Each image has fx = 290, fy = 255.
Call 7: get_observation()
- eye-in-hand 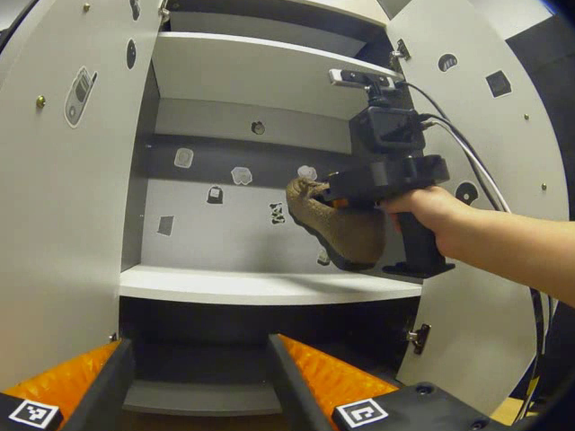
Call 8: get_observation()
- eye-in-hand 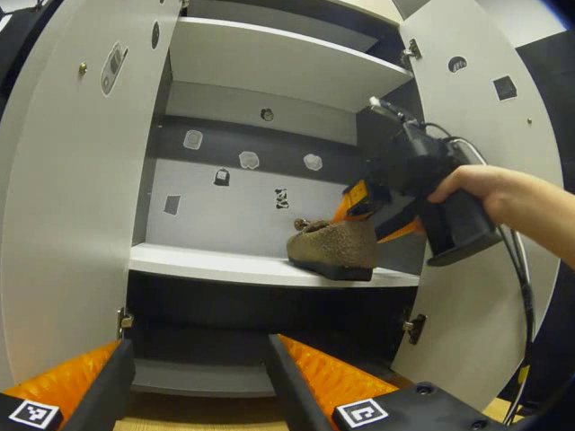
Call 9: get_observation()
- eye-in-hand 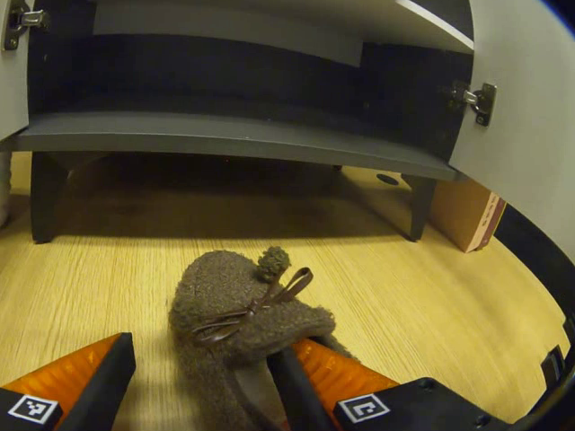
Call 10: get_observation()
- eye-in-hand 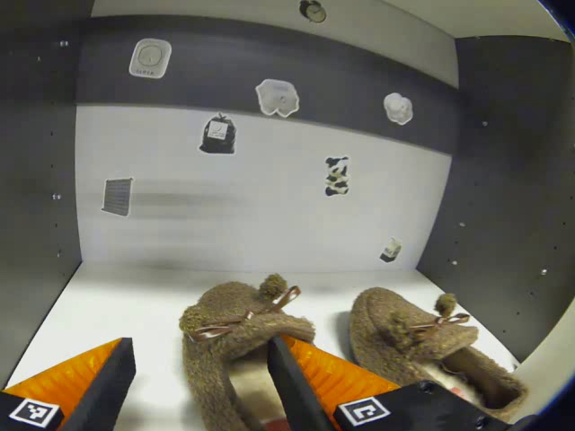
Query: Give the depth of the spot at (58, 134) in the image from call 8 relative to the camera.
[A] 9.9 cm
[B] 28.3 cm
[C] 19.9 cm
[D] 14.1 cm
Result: [A]
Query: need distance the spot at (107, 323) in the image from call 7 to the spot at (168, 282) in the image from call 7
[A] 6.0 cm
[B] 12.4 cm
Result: [B]
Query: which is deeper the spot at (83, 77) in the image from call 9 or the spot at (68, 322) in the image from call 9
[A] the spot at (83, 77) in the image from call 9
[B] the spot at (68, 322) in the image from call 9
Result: [A]
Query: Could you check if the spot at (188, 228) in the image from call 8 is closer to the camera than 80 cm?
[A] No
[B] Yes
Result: [B]
